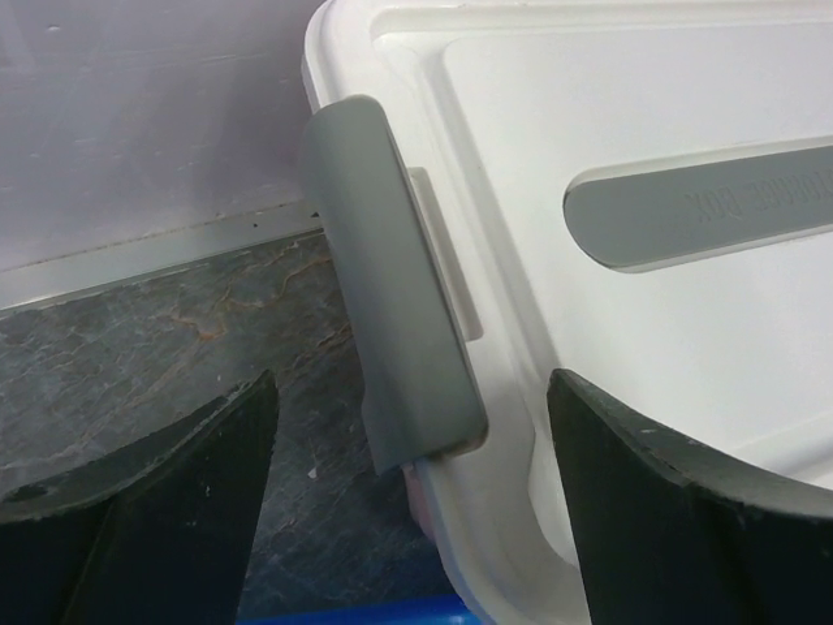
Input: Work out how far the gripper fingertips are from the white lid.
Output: 0.112 m
